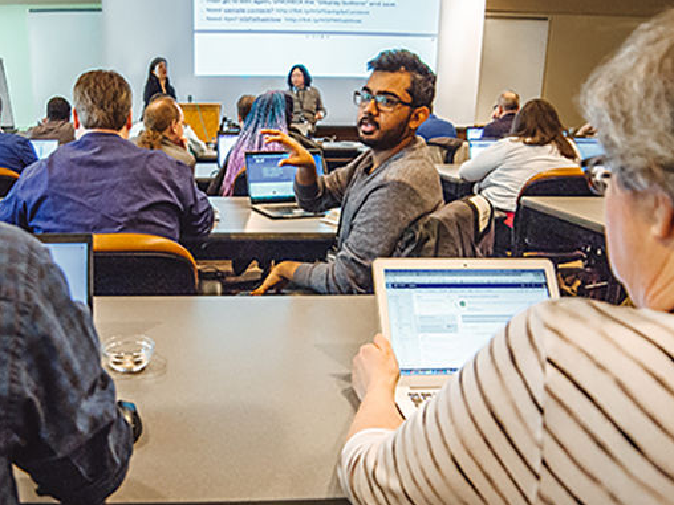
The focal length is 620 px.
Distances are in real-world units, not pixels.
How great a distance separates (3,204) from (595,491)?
1.86 m

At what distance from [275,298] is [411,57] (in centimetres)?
100

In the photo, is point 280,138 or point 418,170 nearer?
point 418,170

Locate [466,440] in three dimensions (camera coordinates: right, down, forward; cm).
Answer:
(12, 18, 61)

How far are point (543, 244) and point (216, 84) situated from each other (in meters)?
4.86

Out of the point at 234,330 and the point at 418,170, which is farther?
the point at 418,170

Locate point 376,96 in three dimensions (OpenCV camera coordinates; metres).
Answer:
(0.12, -0.50, 2.00)

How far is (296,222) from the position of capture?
8.37 feet

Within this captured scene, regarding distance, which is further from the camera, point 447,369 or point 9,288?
point 447,369

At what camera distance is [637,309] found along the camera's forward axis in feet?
1.98

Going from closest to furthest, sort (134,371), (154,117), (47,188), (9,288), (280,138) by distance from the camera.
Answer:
(9,288) → (134,371) → (47,188) → (280,138) → (154,117)

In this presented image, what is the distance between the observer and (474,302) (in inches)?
46.2

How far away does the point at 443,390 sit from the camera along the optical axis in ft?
2.17

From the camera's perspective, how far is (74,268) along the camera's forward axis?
1.16 metres

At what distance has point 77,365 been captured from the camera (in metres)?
0.57

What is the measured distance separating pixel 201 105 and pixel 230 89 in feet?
5.71

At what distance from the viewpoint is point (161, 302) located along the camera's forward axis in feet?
4.71

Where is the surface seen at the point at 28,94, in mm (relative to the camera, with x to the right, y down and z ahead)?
(-4123, -2117, 7736)

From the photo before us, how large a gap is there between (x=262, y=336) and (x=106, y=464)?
638mm

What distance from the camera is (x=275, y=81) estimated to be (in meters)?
7.28

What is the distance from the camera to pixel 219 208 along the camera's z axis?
9.10 ft

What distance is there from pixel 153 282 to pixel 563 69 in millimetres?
8792

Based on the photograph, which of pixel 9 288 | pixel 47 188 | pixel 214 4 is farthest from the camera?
pixel 214 4
